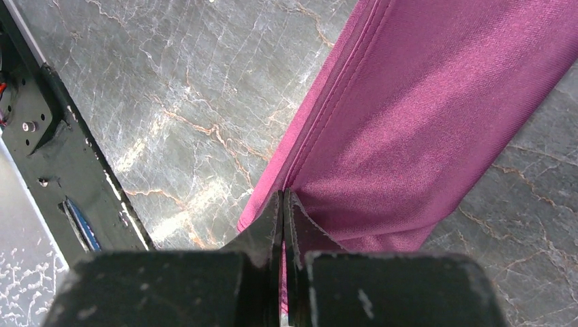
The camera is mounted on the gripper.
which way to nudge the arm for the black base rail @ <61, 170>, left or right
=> Left
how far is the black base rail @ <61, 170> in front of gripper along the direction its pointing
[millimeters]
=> 87 mm
